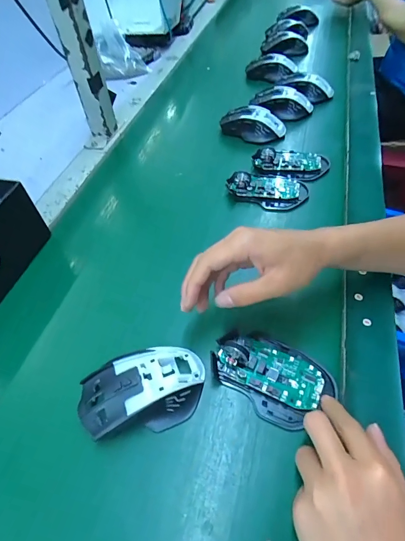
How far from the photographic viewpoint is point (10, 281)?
0.414 m

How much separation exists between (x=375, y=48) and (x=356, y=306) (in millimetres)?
1499

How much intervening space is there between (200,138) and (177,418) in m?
0.503

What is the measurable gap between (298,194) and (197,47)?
82.2 cm

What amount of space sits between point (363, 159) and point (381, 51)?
48.92 inches

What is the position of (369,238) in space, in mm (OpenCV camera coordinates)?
(161, -31, 327)

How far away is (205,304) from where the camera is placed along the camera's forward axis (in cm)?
34.8

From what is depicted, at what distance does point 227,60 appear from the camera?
1.112 meters

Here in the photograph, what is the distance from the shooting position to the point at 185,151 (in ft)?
2.132

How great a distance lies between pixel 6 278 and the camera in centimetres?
40.9

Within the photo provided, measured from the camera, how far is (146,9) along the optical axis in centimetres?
92.9

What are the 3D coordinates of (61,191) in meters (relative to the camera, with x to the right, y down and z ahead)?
(-0.225, -0.126, 0.541)

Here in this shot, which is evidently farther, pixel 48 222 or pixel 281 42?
pixel 281 42

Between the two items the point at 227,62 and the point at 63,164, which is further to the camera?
the point at 227,62

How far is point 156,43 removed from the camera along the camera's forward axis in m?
0.883

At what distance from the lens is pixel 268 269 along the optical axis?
0.304 meters

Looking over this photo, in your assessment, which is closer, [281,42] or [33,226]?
[33,226]

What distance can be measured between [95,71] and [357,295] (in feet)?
1.715

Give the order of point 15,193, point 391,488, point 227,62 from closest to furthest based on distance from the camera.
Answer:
1. point 391,488
2. point 15,193
3. point 227,62

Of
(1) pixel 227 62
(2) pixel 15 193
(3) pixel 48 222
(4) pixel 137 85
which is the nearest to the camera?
(2) pixel 15 193

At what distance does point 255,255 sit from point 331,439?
153 mm

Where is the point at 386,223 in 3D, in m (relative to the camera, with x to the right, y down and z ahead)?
(0.184, -0.046, 0.338)

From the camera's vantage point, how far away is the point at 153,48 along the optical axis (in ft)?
2.867
